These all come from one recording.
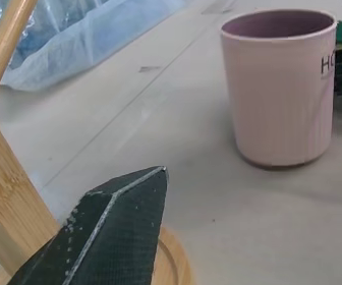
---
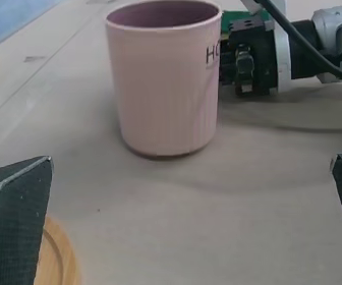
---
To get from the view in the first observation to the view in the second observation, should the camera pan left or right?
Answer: right
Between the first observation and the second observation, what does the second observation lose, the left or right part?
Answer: left
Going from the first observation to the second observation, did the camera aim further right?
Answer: yes
